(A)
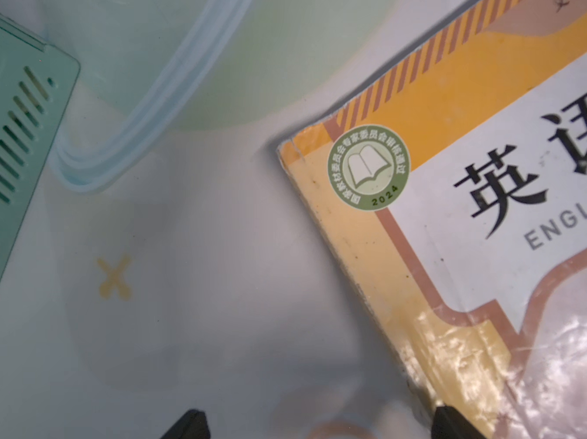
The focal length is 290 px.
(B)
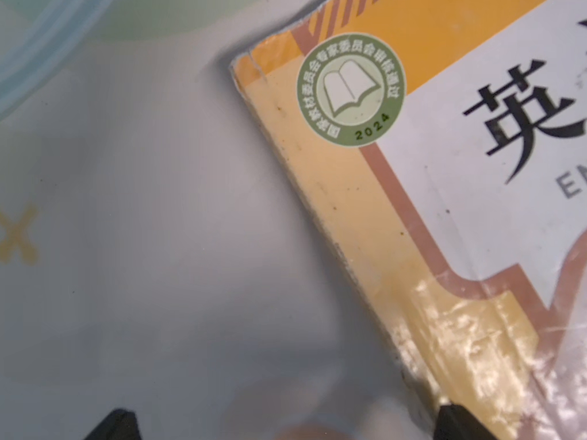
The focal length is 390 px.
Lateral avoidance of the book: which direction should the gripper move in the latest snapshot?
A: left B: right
A: left
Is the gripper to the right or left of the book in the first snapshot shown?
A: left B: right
A: left
